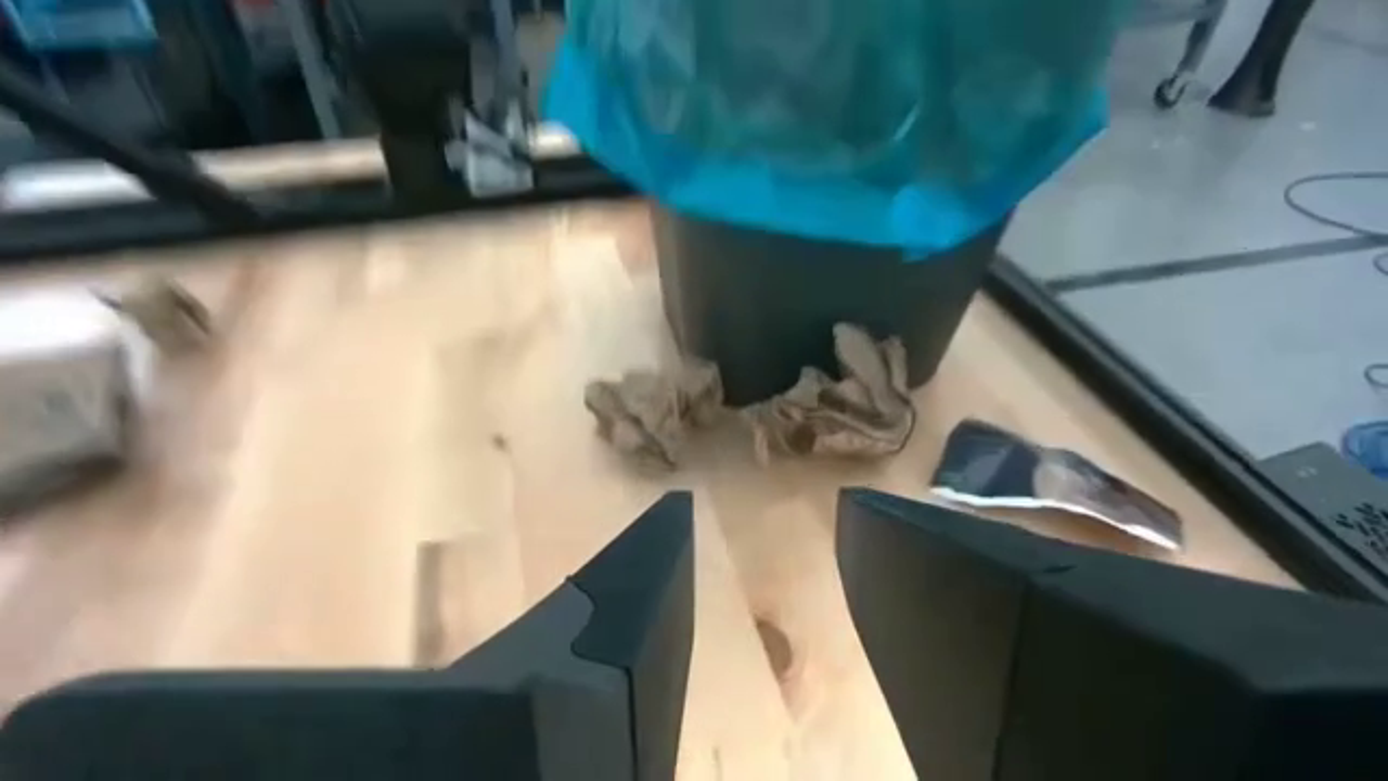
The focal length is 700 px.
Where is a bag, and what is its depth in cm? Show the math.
Pixel: (864, 120)
Edge pixels: (567, 126), (1100, 126)
Span in pixels = 1100 - 567 = 533 px
True span ≈ 20.2 cm
Distance = focal length × true span / span in pixels = 700 × 20.2 / 533 = 26.5 cm
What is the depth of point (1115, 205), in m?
2.399
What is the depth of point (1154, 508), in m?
0.314
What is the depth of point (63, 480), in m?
0.335
